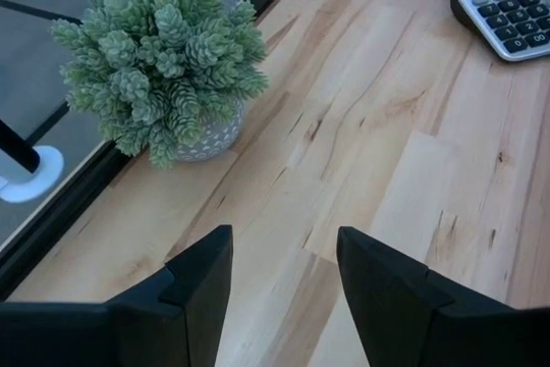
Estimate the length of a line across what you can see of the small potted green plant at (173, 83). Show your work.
Physical size ≈ 14.8 cm
Opposite edges: (66, 83), (266, 83)
Apparent size = 266 − 66 = 200 px
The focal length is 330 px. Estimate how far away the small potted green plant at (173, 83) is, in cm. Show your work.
Distance = focal length × physical size ÷ apparent size = 330 × 14.8 ÷ 200 = 24.4 cm
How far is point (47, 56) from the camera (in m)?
2.135
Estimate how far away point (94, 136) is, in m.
1.661
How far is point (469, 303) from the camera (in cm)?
5.9
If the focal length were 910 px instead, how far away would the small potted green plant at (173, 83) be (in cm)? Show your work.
Distance = focal length × physical size ÷ apparent size = 910 × 14.8 ÷ 200 = 67.3 cm
